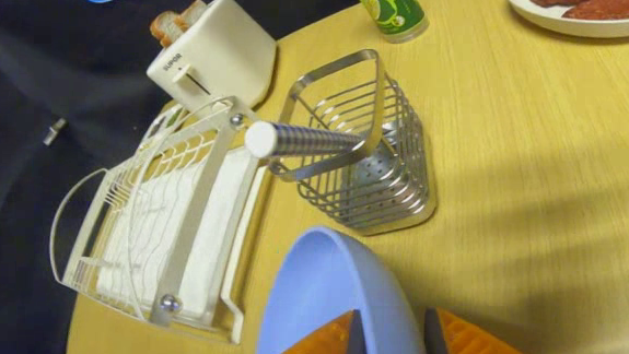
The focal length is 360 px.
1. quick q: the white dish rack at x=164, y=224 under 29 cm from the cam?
nope
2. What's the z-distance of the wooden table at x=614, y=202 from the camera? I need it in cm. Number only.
15.9
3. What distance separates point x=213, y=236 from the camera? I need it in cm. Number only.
39.0
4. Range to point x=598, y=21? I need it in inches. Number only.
8.1
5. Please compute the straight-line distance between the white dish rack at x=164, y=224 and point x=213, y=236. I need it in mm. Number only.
139
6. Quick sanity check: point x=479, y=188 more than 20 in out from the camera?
nope
